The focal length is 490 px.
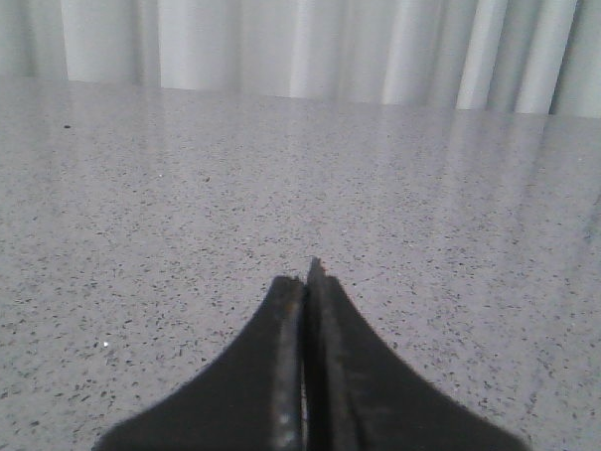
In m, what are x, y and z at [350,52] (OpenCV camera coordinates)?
(0.070, -0.243, 0.671)

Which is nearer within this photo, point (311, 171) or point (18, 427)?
point (18, 427)

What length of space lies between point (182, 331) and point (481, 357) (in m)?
0.139

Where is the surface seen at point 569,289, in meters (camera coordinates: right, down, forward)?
(0.156, 0.037, 0.284)

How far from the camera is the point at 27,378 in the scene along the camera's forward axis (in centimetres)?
20.1

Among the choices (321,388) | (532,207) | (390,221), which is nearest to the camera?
(321,388)

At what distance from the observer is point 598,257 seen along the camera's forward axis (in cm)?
32.0

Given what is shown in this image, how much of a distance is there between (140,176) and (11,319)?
0.181 meters

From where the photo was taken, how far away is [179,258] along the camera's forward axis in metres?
0.287

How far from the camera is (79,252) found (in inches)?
11.26

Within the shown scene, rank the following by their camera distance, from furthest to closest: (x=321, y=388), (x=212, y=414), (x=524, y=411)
1. (x=524, y=411)
2. (x=321, y=388)
3. (x=212, y=414)

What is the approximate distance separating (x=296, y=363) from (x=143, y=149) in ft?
1.327

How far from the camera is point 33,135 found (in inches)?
18.35

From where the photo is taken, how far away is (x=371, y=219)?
35.1 cm

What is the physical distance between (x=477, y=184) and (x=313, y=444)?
0.375 m

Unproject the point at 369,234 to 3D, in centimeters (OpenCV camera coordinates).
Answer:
(4.6, 0.6, 32.9)

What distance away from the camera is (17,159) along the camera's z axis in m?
0.409

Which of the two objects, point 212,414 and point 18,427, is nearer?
point 212,414

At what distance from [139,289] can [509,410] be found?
0.183m

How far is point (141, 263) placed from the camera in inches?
11.05

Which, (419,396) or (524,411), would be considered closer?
(419,396)

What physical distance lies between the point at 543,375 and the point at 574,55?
0.617 m

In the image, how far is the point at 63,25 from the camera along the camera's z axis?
25.31 inches
